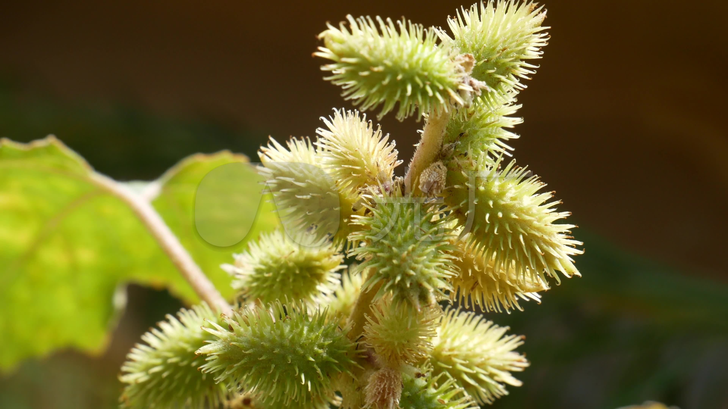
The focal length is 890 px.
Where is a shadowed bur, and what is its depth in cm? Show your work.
Position in the image: (279, 353)
Edge pixels: (197, 350), (356, 357)
Size in pixels = sqrt((356 - 197)**2 + (357 - 350)**2) = 159 px
Real size ~ 1.9 cm
Depth = focal length * real size / size in pixels = 890 * 1.9 / 159 = 10.6 cm
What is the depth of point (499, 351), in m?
0.115
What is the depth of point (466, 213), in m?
0.105
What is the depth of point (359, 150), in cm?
10.7
